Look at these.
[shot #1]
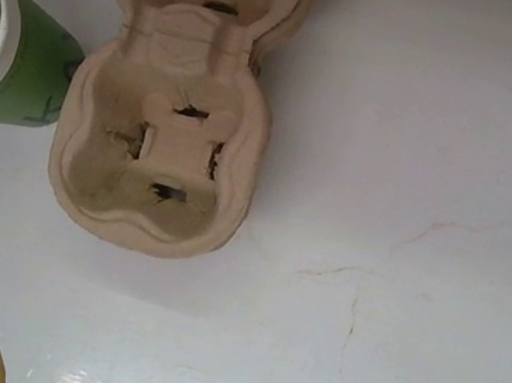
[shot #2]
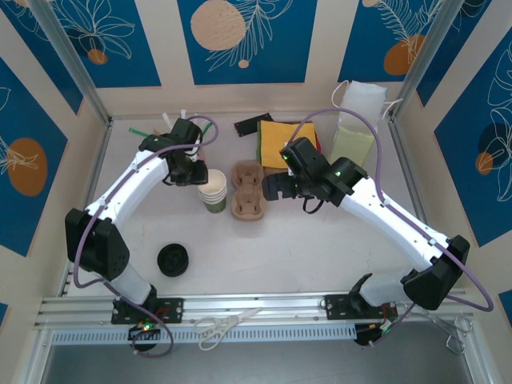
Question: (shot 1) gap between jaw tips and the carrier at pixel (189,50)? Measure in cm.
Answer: 20.6

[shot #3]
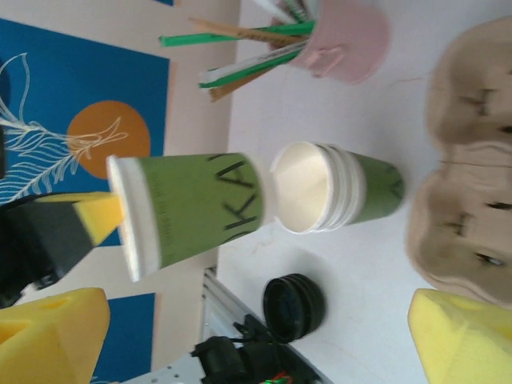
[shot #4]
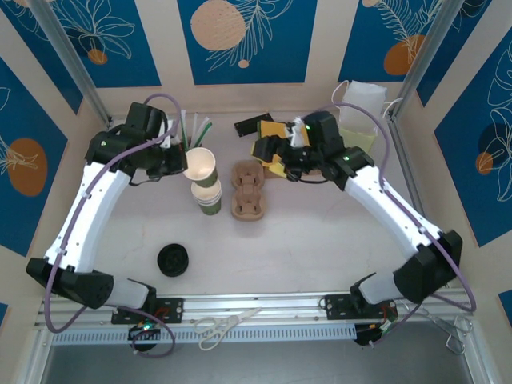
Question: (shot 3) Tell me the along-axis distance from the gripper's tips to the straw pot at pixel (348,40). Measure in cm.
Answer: 31.4

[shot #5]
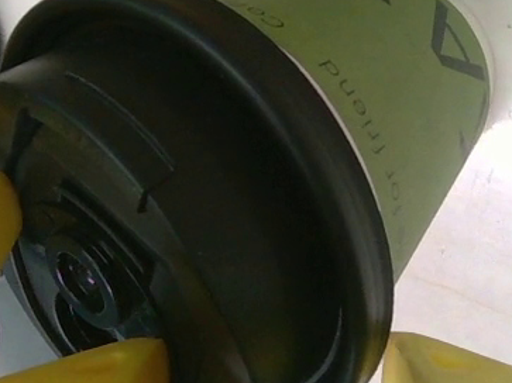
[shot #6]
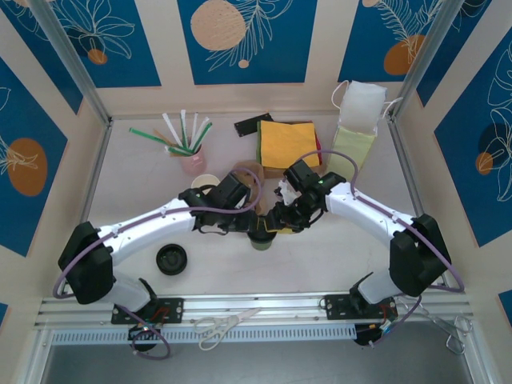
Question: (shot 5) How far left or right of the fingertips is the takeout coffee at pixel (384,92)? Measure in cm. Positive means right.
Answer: +1.9

